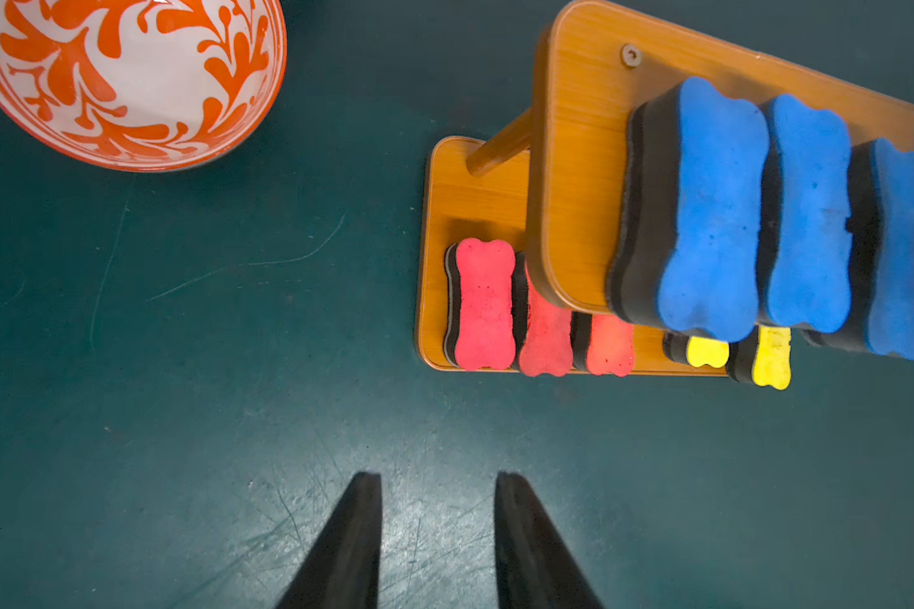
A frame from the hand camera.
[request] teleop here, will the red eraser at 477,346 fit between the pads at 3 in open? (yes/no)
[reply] Yes
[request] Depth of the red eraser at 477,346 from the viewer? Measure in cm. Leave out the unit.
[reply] 24.0
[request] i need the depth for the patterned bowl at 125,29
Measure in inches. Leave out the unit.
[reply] 8.0
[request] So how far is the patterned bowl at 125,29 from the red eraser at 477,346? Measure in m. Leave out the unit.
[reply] 0.231
